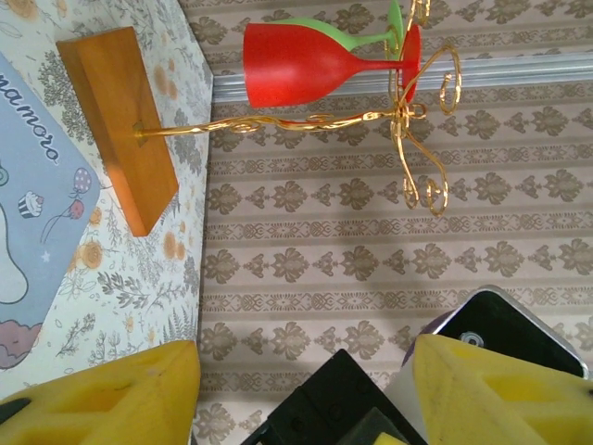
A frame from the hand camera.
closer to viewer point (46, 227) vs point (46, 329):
point (46, 227)
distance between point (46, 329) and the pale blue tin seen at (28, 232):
0.147m
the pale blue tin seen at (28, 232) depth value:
0.189m
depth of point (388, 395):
0.153m
